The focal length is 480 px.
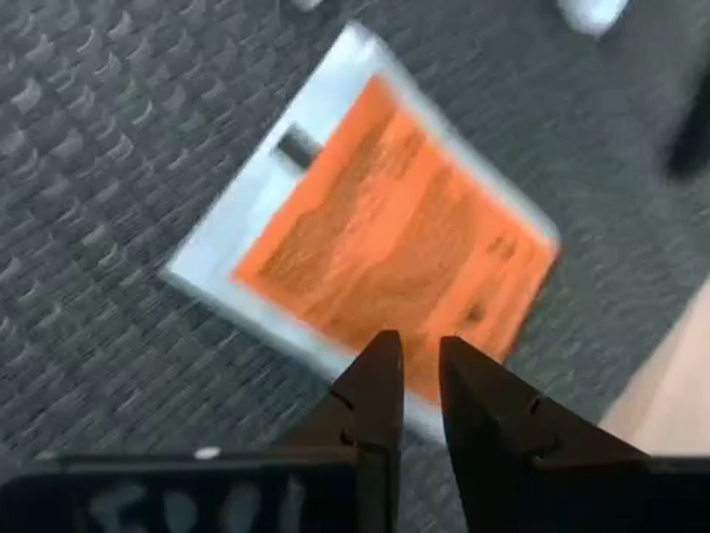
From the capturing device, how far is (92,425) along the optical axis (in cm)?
9.1

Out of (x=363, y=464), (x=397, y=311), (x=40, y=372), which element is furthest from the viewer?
(x=397, y=311)

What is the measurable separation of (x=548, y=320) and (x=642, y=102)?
82 millimetres

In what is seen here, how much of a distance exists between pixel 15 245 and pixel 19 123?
0.070 feet

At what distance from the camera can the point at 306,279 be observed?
10.6 cm

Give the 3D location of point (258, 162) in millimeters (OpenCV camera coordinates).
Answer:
(-20, -22, 102)

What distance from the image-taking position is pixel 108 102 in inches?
3.64

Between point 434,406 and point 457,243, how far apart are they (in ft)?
0.136

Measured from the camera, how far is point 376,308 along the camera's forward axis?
4.41 inches

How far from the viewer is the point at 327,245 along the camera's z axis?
0.107 m

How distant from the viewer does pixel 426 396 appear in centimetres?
11.7

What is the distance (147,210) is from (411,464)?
0.272 feet

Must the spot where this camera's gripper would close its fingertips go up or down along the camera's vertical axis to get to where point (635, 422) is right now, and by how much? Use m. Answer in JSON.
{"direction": "down", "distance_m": 0.031}

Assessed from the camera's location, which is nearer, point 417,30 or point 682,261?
point 417,30

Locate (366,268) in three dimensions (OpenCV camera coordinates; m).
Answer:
(0.003, 0.001, 0.111)

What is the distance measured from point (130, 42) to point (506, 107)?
0.300 feet

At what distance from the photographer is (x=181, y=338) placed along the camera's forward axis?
3.82 inches

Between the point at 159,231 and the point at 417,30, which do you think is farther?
the point at 417,30

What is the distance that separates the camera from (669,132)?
6.19 inches

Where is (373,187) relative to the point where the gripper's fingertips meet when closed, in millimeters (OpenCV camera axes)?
(-12, -39, 3)

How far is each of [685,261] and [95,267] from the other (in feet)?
0.588

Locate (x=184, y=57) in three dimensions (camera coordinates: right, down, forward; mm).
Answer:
(-34, -42, 97)

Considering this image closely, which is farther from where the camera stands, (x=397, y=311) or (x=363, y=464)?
(x=397, y=311)

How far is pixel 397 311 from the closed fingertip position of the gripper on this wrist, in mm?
13

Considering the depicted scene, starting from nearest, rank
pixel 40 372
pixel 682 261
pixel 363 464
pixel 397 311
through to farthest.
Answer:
pixel 363 464
pixel 40 372
pixel 397 311
pixel 682 261

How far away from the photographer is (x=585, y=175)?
141 mm

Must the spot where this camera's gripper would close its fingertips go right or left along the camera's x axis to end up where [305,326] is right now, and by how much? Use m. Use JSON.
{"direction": "left", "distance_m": 0.027}
